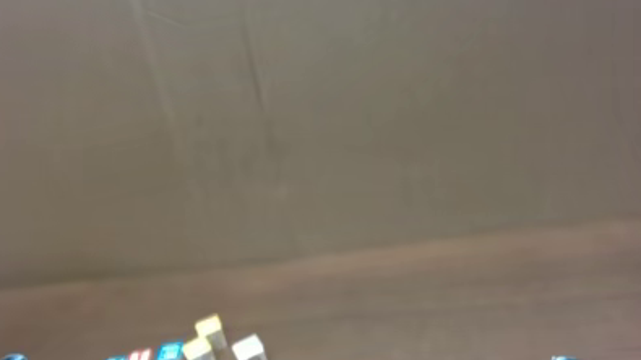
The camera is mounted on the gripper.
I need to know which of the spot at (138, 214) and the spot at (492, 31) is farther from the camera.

the spot at (138, 214)

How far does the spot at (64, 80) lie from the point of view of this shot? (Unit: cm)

75.8cm

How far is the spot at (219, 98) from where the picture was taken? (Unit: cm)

74.2cm

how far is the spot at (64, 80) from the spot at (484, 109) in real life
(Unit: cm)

60.0cm

